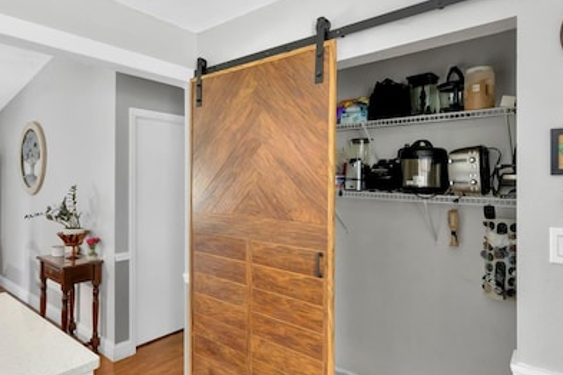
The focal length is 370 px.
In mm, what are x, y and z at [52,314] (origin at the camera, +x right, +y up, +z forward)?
(-2440, -1339, 3733)

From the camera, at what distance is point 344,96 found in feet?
9.14

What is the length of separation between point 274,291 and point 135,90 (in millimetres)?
2250

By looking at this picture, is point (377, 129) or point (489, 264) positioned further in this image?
point (377, 129)

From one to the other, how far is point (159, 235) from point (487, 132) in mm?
2729

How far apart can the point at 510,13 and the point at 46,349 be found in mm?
1912

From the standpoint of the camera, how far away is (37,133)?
4.00 meters

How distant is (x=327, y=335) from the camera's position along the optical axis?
5.56 feet

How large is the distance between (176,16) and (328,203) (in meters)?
1.39

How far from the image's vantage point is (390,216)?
253 cm

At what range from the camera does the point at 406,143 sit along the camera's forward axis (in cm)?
246

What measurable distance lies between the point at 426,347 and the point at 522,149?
5.17 ft

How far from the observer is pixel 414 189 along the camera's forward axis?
85.5 inches

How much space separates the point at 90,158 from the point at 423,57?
2848 mm

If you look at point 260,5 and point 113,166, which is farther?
point 113,166

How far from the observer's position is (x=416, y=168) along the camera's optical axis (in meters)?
2.16

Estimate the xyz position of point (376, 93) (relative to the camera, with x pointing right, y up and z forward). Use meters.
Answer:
(0.57, 0.59, 2.36)

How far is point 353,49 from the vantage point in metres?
1.67

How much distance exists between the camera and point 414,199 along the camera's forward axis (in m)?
2.28

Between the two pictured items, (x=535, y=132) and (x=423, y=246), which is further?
(x=423, y=246)

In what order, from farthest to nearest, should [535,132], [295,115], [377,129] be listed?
[377,129] > [295,115] > [535,132]

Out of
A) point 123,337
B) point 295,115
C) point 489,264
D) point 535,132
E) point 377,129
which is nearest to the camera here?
point 535,132

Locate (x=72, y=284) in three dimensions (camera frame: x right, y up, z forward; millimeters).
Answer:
(-1741, -797, 2928)
